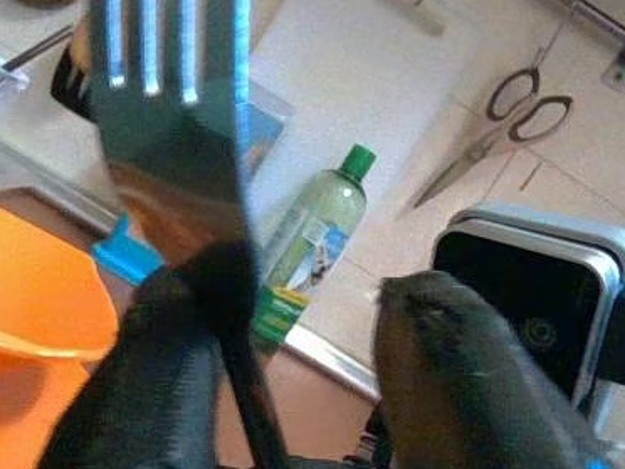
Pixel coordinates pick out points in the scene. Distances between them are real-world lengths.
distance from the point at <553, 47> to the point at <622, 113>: 0.12 m
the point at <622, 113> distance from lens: 0.84 m
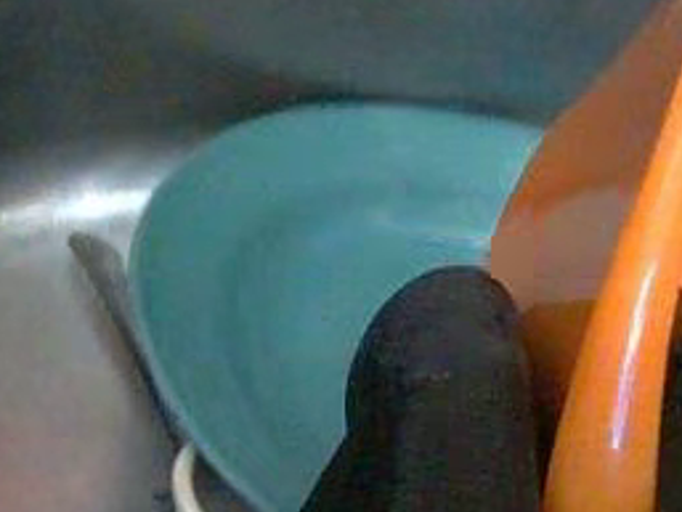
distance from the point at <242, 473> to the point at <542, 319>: 0.18 m
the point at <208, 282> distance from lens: 0.30 m
